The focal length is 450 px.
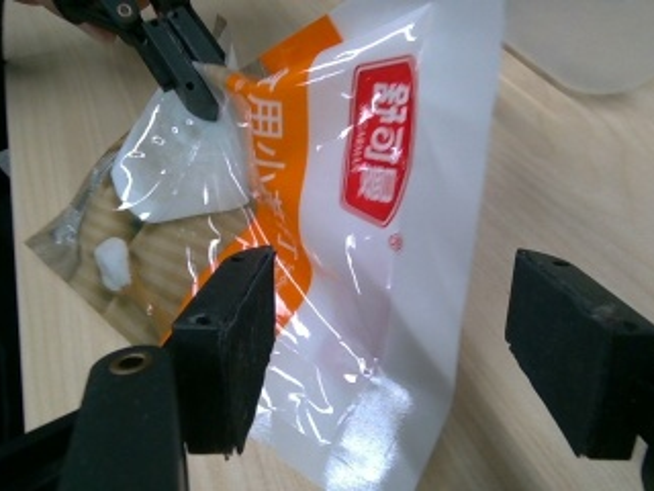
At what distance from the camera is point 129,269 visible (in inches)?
7.60

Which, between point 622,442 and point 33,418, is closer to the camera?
point 622,442

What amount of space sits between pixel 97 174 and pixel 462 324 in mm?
191

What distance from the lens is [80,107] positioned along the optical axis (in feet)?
0.943

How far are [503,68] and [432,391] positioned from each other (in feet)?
0.487

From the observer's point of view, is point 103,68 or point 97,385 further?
point 103,68

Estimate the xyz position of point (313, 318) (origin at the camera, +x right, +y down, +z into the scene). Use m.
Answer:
(-0.004, 0.025, 0.156)

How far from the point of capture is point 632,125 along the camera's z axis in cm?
16.5

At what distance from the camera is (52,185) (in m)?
0.256

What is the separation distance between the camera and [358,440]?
139 millimetres

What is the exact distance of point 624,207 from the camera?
0.492 feet

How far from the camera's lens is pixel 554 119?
177mm

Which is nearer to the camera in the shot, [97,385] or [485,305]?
[97,385]

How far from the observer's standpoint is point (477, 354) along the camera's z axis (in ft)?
0.463

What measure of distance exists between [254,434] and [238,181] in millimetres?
99

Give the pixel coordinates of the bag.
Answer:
[377, 174]

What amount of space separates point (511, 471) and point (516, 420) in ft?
0.046

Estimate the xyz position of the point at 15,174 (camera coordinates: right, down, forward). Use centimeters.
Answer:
(-18.4, -4.2, 27.1)
